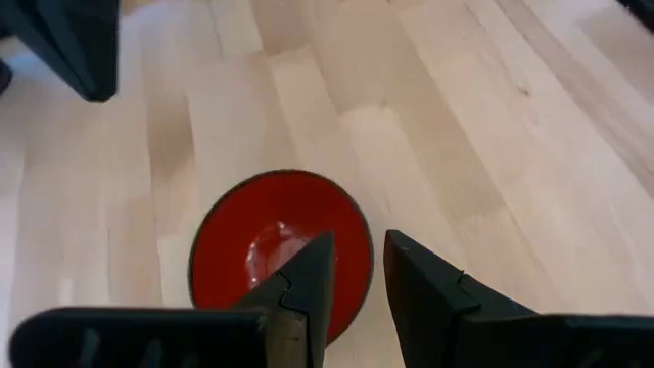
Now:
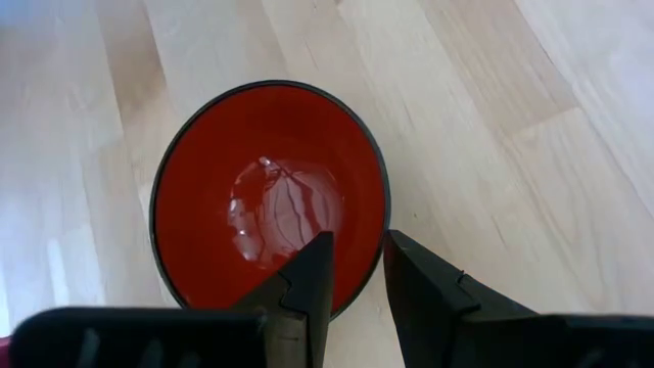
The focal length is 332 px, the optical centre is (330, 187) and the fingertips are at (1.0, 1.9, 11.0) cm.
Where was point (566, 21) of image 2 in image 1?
[497, 151]
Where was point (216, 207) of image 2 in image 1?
[237, 256]
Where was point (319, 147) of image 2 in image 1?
[324, 221]
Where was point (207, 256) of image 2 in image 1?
[226, 294]
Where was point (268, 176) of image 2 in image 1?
[281, 237]
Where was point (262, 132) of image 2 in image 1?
[282, 207]
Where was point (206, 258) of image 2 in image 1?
[225, 295]
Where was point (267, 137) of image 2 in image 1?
[285, 211]
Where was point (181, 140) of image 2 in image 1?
[220, 205]
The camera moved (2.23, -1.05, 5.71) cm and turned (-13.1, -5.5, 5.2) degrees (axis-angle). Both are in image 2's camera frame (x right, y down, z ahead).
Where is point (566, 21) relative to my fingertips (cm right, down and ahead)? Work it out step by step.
Same point in image 1: (497, 151)
Lens distortion: small, but the parallax is too slight for a reliable depth
Depth by eye ≈ 17.9 cm
Right of the camera ≈ 13.0 cm
Down from the camera ≈ -9.1 cm
From the fingertips = (right, down, depth) - fingertips = (13.0, -9.1, 17.9) - (1.0, 1.9, 11.0) = (12.0, -11.0, 6.9) cm
Between the fingers? no
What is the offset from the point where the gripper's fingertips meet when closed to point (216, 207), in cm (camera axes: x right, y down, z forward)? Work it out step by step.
Same point in image 1: (237, 256)
Lens distortion: small
Corrected for the turn = (237, 256) rotated by (13.1, 5.5, -5.2) degrees = (275, 185)
Shift in x = 275 - 216 = 59 px
Pixels from centre = 275 - 330 = -55 px
Depth = (focal length * move right - pixels from centre * move ahead) / shift = (332 * 2.23 - (-55) * 5.71) / 59 = (740.36 - (-314.05)) / 59 = 1054.41 / 59 = 17.9 cm
Right of the camera = (x - centre x) * depth / focal length = (216 - 330) * 17.9 / 332 = -6.1 cm
Down from the camera = (y - centre y) * depth / focal length = (207 - 187) * 17.9 / 332 = 1.1 cm
From the fingertips = (right, down, depth) - fingertips = (-6.1, 1.1, 17.9) - (1.0, 1.9, 11.0) = (-7.1, -0.8, 6.9) cm
Between the fingers? no
